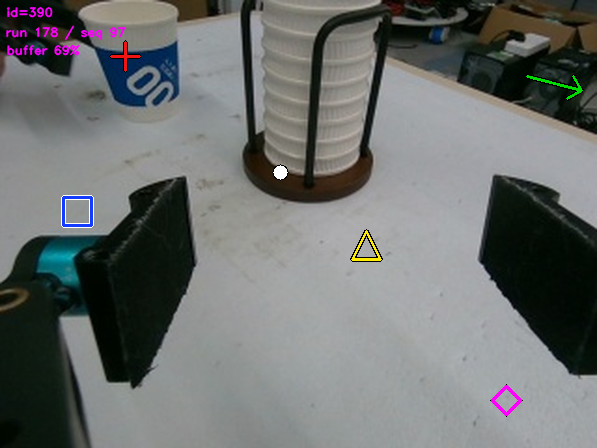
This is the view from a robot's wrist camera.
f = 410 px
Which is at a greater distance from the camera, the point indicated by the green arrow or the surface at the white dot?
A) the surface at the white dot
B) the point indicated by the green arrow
B
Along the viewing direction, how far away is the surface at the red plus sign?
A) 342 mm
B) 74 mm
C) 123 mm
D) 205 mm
A
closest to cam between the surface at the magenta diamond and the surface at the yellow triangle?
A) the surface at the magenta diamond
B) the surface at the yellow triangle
A
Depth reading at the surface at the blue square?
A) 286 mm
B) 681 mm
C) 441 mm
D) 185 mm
A
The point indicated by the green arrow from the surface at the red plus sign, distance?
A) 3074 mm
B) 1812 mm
B
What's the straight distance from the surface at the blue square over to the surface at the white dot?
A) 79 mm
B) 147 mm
B
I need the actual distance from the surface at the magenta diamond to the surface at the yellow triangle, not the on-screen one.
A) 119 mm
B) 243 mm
A
